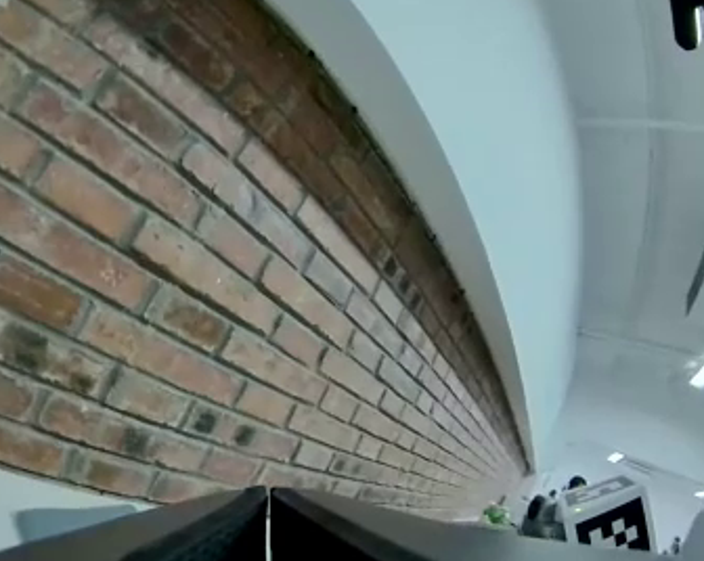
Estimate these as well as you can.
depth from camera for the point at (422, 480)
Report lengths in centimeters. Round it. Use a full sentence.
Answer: The range from the camera to the point at (422, 480) is 103cm.
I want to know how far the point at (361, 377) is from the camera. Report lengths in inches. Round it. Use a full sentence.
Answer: The estimated depth of the point at (361, 377) from the camera is 26in.
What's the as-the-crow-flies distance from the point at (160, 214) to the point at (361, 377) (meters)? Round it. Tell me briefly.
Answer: Straight-line distance, the point at (160, 214) to the point at (361, 377): 0.50m.
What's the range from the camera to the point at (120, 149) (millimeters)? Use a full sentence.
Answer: The camera is separated from the point at (120, 149) by 289mm.
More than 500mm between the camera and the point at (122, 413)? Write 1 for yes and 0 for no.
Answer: 0
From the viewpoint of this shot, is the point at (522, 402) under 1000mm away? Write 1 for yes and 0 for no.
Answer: 0
